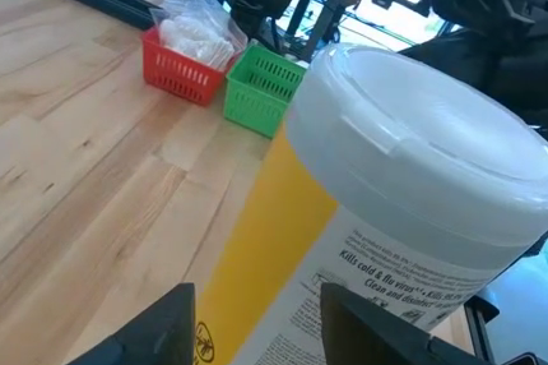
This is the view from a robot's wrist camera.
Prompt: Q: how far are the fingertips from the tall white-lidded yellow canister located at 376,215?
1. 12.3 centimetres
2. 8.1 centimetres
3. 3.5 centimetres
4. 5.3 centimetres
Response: 4.

